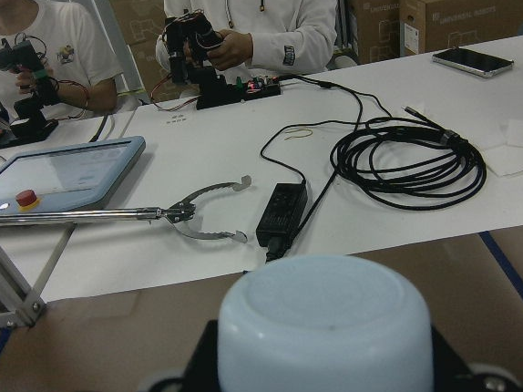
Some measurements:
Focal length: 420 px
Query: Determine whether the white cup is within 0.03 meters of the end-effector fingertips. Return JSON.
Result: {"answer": false}
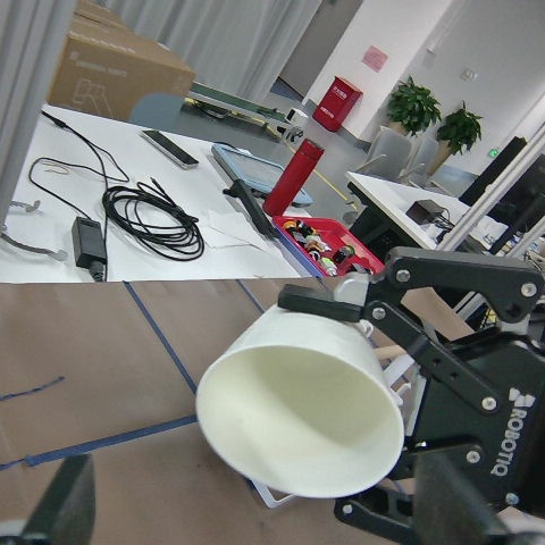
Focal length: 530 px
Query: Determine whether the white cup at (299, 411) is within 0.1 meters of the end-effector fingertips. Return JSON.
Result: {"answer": false}
